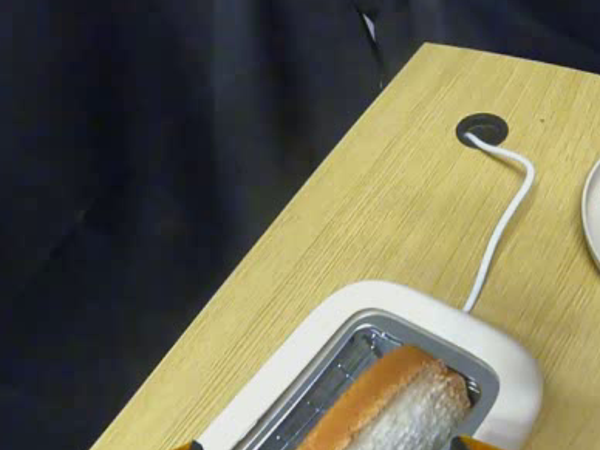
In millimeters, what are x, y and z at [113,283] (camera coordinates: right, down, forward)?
(-322, 114, 830)

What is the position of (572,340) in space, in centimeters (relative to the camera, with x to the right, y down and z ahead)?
(21.0, 10.1, 34.2)

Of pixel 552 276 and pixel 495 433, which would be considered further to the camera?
pixel 552 276

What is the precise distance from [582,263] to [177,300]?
742mm

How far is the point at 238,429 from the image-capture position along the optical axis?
22.7 centimetres

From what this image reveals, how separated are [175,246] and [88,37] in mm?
448

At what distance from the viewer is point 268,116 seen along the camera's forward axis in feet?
2.968

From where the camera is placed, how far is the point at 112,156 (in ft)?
2.508

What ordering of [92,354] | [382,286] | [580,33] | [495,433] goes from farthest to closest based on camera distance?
[92,354] > [580,33] > [382,286] > [495,433]

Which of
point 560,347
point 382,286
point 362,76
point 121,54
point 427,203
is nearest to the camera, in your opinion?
point 382,286

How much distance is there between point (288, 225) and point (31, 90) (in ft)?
1.433

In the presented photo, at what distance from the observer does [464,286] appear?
1.343 feet

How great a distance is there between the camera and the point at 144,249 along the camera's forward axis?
860 mm

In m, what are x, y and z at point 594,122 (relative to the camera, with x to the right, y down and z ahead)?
(0.308, -0.127, 0.461)

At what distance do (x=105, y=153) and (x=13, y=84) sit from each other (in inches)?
8.04

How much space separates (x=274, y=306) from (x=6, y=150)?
470mm

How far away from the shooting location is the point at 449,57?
0.614 metres

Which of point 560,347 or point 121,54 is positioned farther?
point 121,54

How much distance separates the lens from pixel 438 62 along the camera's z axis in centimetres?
61.6

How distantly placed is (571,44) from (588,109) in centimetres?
26.4

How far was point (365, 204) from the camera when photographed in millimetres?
509

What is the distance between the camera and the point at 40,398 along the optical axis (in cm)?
75.9

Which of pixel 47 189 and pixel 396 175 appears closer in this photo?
pixel 396 175
